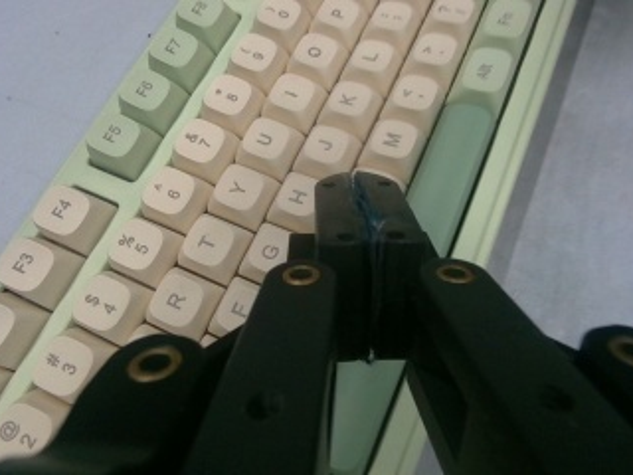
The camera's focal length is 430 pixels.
| the long green space bar located at (450, 157) camera depth (centimeters) | 13 |
| the cream key located at (238, 187) → the long green space bar located at (450, 157) length (centimeters) | 7 |
